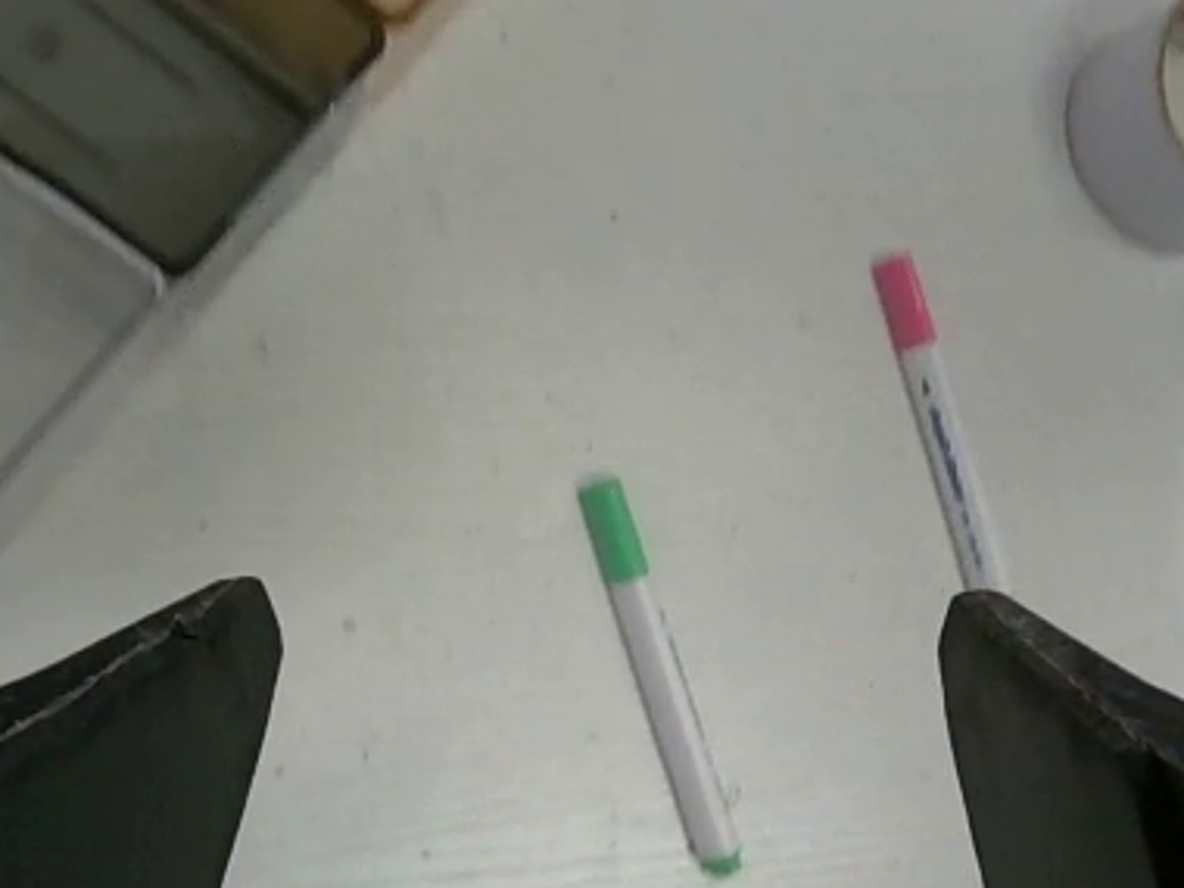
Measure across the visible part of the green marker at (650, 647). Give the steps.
Physical size ≈ 12.2 cm
Endpoints: (596, 479), (723, 874)
Apparent size = sqrt((723 - 596)^2 + (874 - 479)^2) = 415 px
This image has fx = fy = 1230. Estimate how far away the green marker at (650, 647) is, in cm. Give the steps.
Distance = focal length * physical size / apparent size = 1230 * 12.2 / 415 = 36.2 cm
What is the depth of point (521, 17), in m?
0.375
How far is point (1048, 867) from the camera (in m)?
0.110
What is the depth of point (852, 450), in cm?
39.6
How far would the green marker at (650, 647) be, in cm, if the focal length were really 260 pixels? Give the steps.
Distance = focal length * physical size / apparent size = 260 * 12.2 / 415 = 7.6 cm
